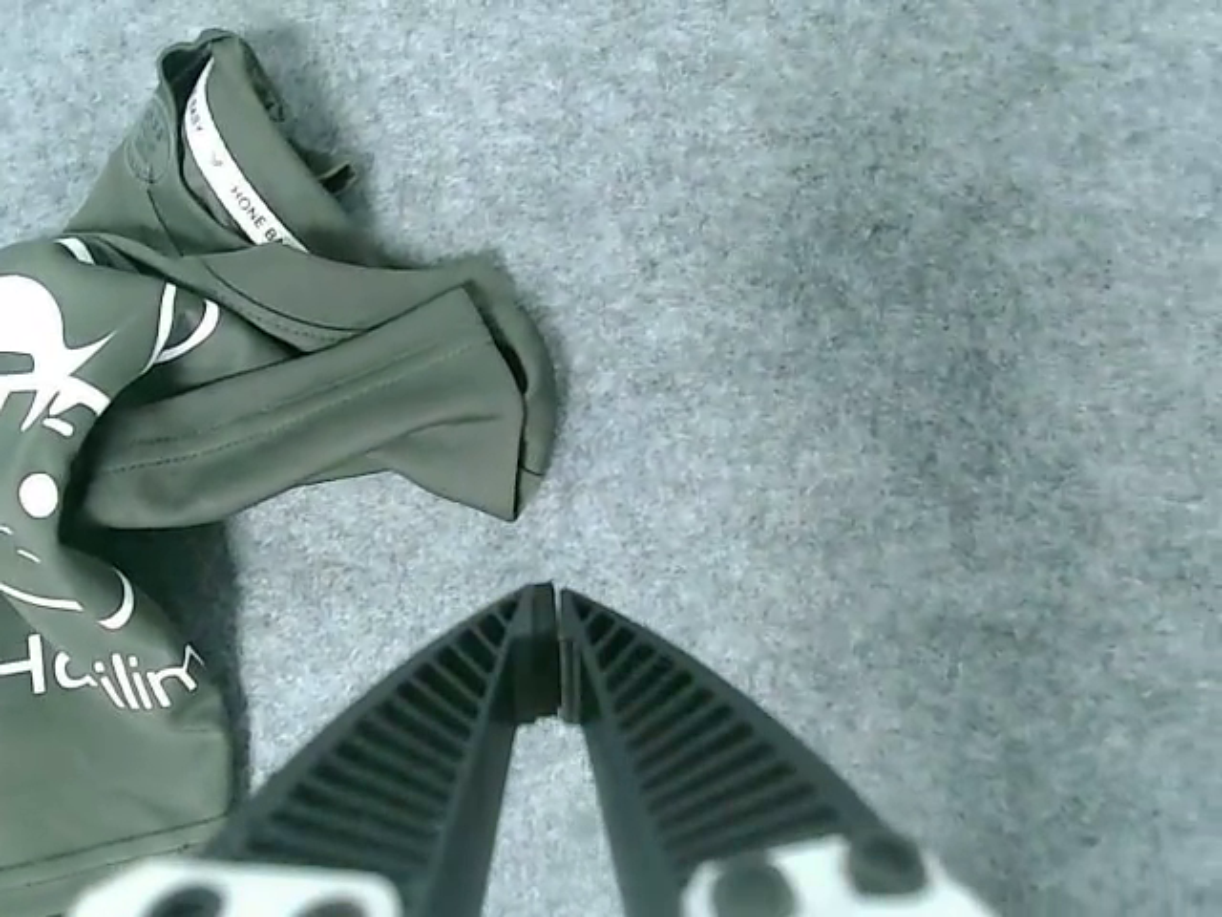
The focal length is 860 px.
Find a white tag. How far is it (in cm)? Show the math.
Position in the image: (235, 191)
Opposite edges: (193, 89), (267, 240)
Size in pixels = √((267 - 193)² + (240 - 89)²) = 168 px
Actual size ≈ 4.7 cm
Depth = focal length · actual size / size in pixels = 860 · 4.7 / 168 = 24.1 cm
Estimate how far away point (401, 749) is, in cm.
9.6
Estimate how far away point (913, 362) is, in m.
0.27
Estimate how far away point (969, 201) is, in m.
0.27
